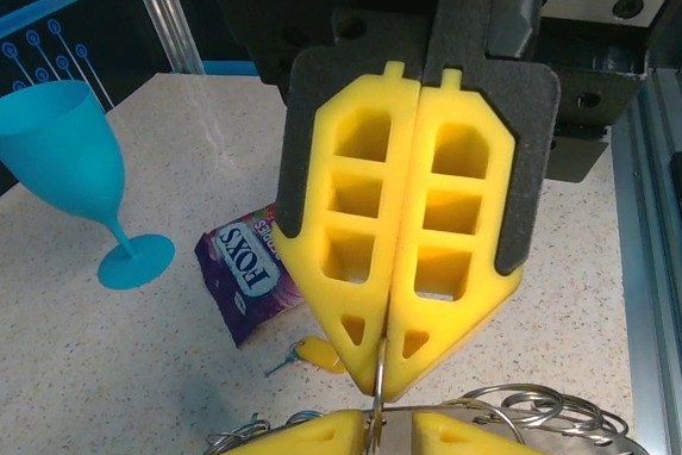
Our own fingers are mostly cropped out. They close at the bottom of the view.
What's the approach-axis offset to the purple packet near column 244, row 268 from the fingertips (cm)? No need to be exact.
29 cm
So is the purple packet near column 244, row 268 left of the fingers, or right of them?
left
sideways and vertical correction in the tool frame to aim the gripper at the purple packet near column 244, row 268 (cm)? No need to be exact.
12 cm left; 11 cm down
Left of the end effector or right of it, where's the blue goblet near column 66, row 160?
left
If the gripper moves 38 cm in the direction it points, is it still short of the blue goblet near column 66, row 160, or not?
no
